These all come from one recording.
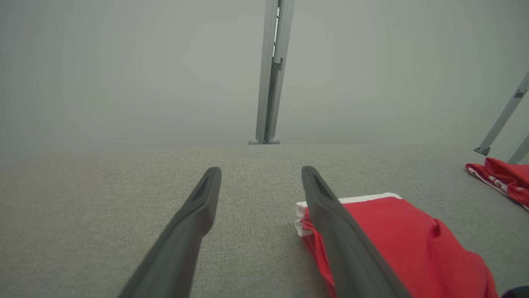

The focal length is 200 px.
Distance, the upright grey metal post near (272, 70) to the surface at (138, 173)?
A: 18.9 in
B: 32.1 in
A

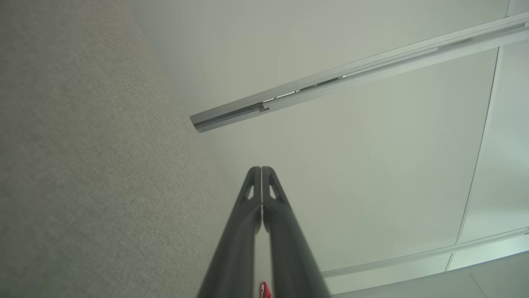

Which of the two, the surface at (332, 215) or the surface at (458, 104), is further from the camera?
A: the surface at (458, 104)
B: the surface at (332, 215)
B

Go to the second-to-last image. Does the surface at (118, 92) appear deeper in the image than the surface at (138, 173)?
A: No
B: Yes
B

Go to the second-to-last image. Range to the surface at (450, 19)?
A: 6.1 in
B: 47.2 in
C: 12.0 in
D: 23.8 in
D

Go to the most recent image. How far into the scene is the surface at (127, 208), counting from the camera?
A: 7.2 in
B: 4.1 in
A

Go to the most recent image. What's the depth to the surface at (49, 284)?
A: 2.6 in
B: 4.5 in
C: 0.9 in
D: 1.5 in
B

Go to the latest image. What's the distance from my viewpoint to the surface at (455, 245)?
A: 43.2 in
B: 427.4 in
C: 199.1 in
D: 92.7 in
A

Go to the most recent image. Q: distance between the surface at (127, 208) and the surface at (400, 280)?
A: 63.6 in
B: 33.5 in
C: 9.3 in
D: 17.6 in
A

